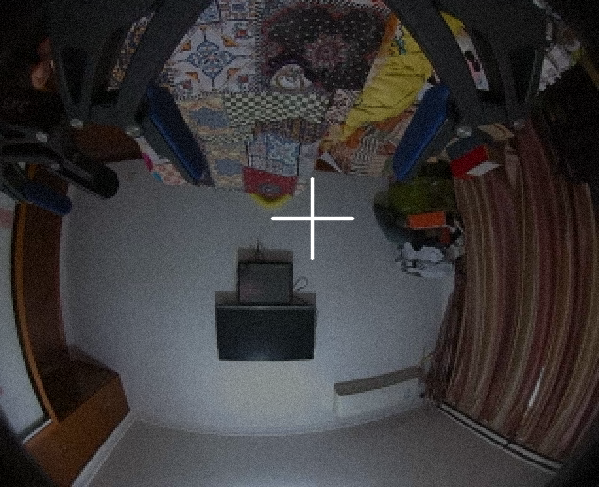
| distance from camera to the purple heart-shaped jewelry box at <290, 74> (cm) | 38 |
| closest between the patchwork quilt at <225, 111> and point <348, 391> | patchwork quilt at <225, 111> |
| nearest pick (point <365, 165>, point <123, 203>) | point <365, 165> |
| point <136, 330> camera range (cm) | 149 |
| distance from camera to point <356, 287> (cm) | 181 |
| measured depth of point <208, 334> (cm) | 160 |
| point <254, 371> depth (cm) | 163 |
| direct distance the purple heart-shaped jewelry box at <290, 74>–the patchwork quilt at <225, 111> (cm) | 21 |
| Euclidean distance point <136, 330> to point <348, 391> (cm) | 187 |
